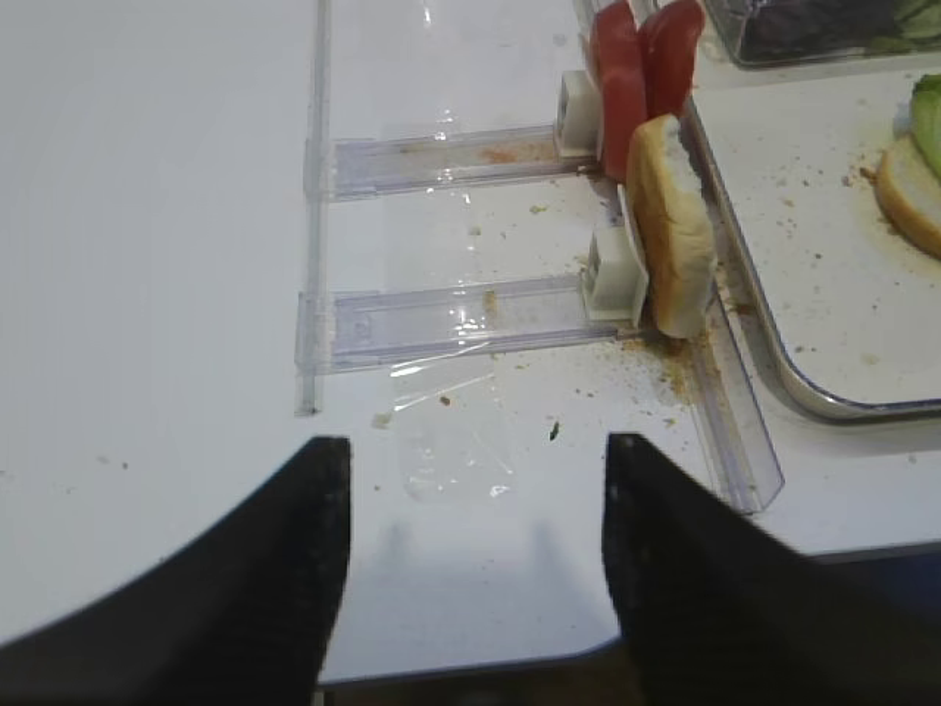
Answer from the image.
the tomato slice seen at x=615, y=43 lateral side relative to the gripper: right
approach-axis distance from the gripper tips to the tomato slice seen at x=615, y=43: 0.242 m
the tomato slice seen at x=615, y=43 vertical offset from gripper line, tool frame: up: 0.066 m
